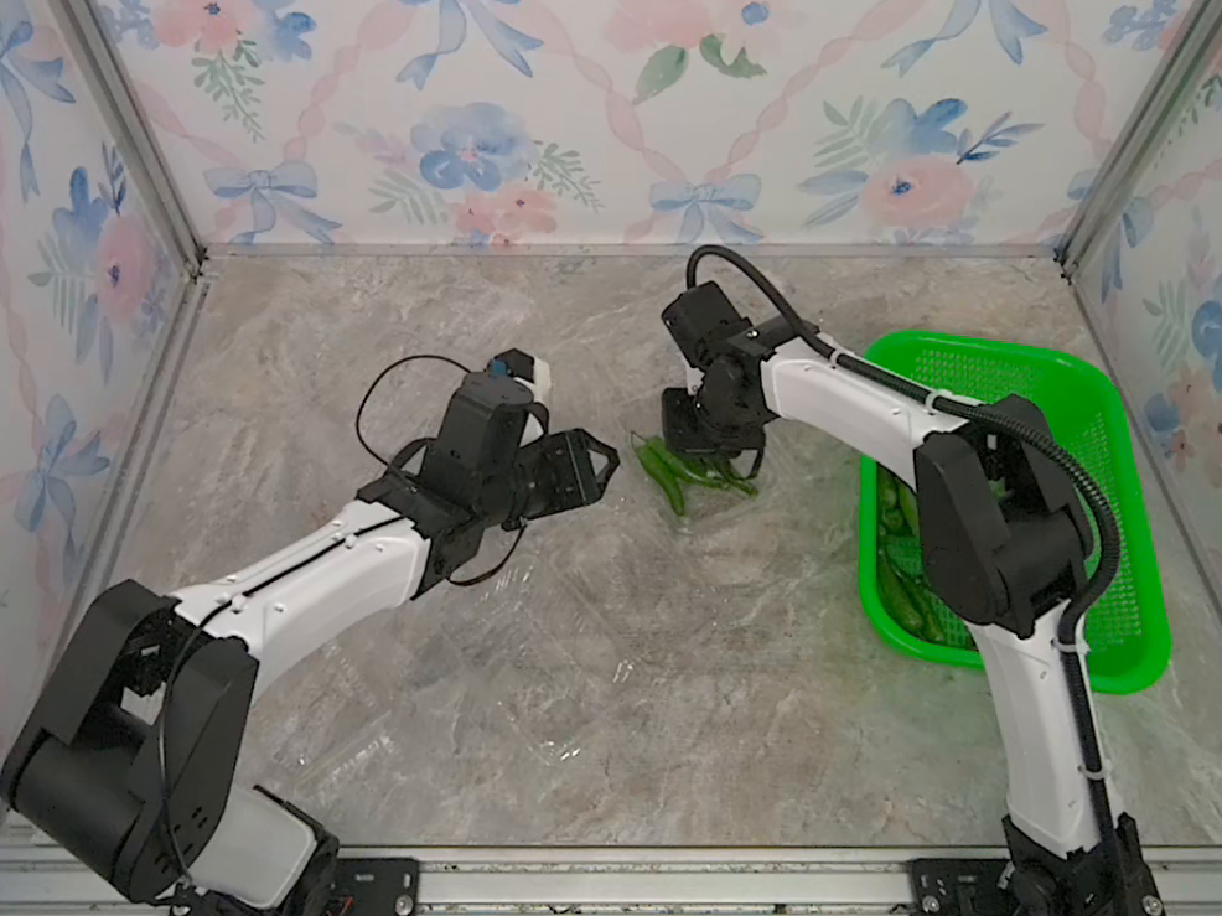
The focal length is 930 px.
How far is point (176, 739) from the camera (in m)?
0.435
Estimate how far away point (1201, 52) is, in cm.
99.9
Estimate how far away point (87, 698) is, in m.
0.455
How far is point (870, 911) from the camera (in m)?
0.775
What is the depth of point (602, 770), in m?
0.830
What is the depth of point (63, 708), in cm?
45.7
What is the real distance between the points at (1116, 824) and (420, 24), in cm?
95.6
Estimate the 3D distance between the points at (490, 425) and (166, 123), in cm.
69.5
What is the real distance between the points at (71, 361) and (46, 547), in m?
0.200
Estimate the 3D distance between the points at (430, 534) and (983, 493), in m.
0.359
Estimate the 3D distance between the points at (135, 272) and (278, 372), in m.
0.225
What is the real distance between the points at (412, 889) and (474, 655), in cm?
20.1
